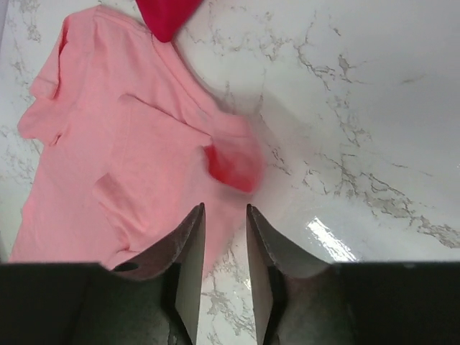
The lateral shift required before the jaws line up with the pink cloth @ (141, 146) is 9.2 centimetres left.
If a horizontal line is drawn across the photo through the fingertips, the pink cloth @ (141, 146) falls above it.
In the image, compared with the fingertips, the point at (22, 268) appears lower.
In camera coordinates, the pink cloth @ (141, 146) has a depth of 30.4 centimetres.
